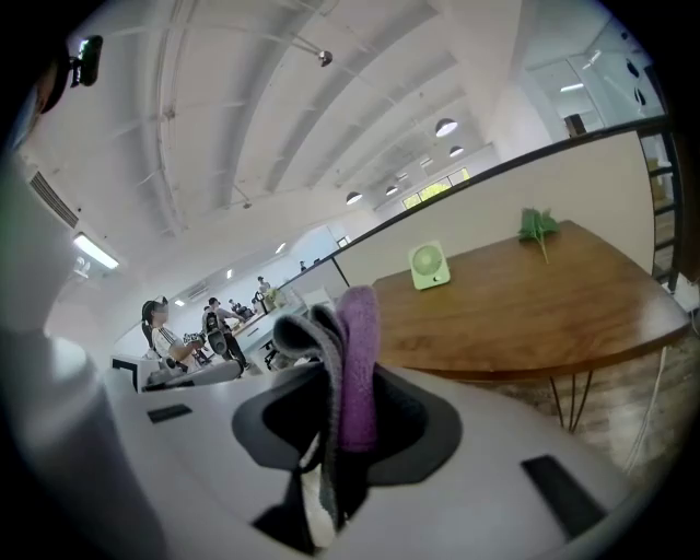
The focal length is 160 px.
The fan at (428, 265) to the surface at (224, 217), how far? [cm] No need to be exact. Answer: roughly 481 centimeters
Need depth of the surface at (497, 306) from the camera. [cm] No need to be exact. Answer: Depth: 30 centimeters.
Quick check: how far is the surface at (454, 206) from the surface at (354, 325)? [cm] No need to be exact. Answer: My estimate is 73 centimeters.
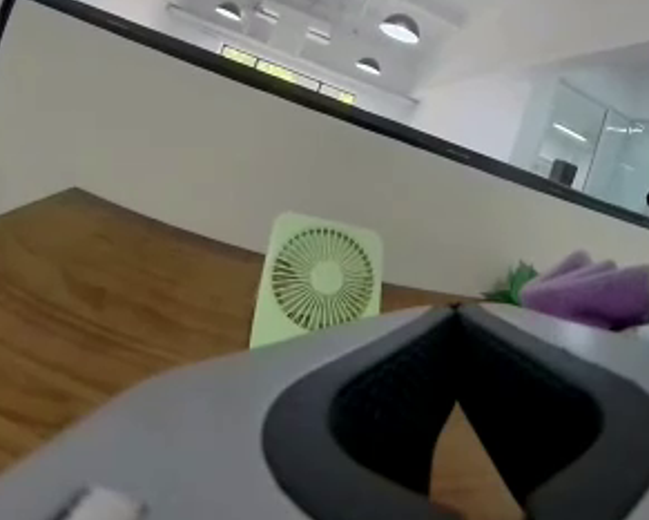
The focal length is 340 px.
The surface at (549, 68) to the fan at (324, 280), how far? [cm] No need to be exact. Answer: roughly 353 centimeters
Need depth of the surface at (404, 32) from the camera. [cm] No need to be exact. Answer: Depth: 347 centimeters.
Quick check: how far is the surface at (404, 32) from the surface at (643, 184)? [cm] No need to be exact. Answer: My estimate is 368 centimeters.
